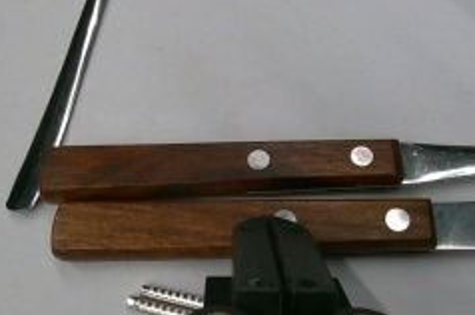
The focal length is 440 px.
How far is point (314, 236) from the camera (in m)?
0.10
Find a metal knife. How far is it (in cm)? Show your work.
Location: (104, 230)
Opposite edges: (348, 201), (349, 255)
Size in the image = √((349 − 348)² + (255 − 201)²) = 54 px
Real size ≈ 1.3 cm
Depth = focal length × real size / size in the image = 440 × 1.3 / 54 = 10.6 cm
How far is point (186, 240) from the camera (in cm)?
10.8
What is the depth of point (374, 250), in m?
0.11
